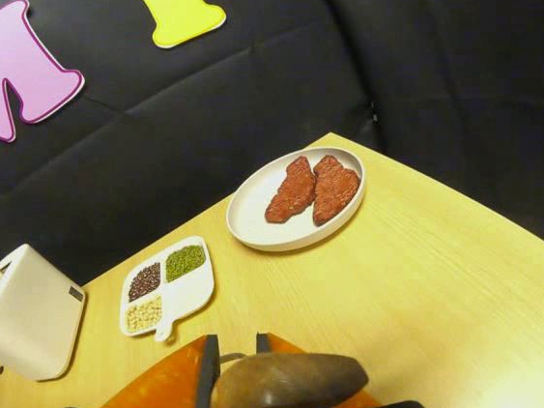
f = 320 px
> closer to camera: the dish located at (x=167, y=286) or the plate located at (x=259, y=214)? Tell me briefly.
the dish
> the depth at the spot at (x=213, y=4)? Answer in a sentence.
The depth is 52.5 centimeters.
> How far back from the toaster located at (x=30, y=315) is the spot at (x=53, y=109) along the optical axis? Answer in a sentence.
I'd say 14.1 centimeters.
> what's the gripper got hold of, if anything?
a brownish, rounded object with a tapered end
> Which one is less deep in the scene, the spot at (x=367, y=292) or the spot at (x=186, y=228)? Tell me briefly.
The spot at (x=367, y=292), it seems.
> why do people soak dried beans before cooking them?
soaking softens them so they cook faster and more evenly.
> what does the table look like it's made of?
light wood, or something with a wood finish
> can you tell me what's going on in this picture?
a robot gripper is over a light table set with some food on white dishes, with a black covering behind it and bits of colourful cutout decoration up top.
